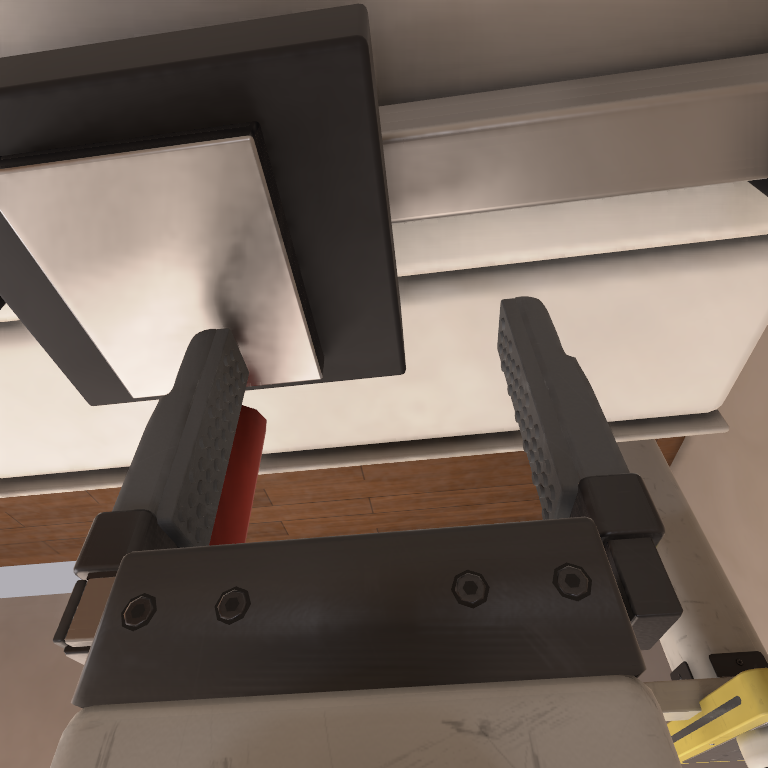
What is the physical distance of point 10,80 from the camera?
0.105 meters

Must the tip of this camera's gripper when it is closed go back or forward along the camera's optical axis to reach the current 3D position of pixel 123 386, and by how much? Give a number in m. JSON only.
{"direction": "forward", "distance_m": 0.031}

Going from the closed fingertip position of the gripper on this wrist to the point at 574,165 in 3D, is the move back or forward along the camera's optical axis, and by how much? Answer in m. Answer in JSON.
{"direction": "forward", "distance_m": 0.025}

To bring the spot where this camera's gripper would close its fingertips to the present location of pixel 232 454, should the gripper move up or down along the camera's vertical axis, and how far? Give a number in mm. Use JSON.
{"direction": "down", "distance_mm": 32}

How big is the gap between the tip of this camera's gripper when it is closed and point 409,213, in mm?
58

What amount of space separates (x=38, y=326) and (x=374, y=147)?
0.110 metres

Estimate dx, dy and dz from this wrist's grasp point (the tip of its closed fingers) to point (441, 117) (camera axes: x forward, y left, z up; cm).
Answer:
(2.1, -2.2, 7.0)

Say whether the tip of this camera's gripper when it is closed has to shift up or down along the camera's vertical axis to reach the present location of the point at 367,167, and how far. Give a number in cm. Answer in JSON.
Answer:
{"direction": "up", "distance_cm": 3.8}

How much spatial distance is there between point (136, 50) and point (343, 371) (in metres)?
0.097

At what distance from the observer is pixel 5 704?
227.5 cm

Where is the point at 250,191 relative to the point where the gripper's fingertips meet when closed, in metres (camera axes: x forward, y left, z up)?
(-0.024, 0.025, 0.029)

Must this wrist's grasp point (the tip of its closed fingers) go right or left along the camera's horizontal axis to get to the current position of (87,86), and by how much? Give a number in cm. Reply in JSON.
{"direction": "left", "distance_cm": 5.6}

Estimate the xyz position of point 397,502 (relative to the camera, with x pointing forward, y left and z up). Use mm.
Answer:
(2061, -57, -499)

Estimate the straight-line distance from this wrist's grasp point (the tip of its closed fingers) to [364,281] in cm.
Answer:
1.7

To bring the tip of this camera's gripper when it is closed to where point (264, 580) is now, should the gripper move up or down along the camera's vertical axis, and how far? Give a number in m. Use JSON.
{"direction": "down", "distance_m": 0.039}

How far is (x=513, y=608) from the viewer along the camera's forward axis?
2.40 inches

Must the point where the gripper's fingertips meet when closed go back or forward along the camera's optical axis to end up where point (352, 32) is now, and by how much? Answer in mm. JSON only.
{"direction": "back", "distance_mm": 31}

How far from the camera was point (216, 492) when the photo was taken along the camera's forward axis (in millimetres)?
107

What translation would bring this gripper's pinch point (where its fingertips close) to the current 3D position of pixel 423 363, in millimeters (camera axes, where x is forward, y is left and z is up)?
(125, -25, -2)

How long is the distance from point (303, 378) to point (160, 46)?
0.288 ft
